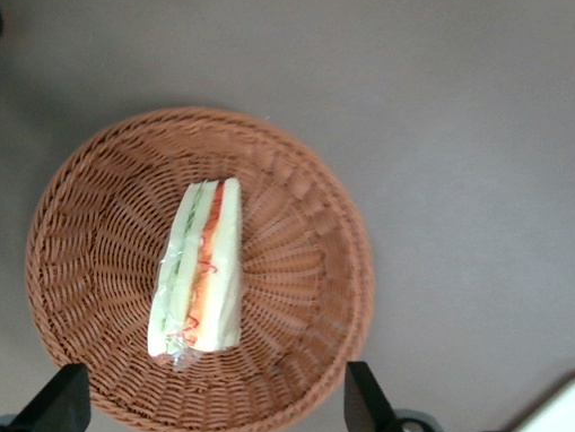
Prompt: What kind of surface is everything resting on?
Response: A plain, smooth grey surface

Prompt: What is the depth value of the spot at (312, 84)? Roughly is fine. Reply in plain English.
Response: Looking through the camera, the spot at (312, 84) is about 0.39m away.

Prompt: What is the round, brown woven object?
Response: It is a wicker basket.

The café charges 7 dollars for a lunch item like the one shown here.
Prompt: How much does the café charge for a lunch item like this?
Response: 7 dollars

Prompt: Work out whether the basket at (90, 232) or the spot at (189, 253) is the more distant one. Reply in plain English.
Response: In this photo, of the basket at (90, 232) and the spot at (189, 253), the more distant one is the basket at (90, 232).

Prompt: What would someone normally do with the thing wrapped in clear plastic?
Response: Eat it

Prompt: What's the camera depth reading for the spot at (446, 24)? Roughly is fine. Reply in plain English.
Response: Relative to the camera, the spot at (446, 24) sits at a depth of 0.38m.

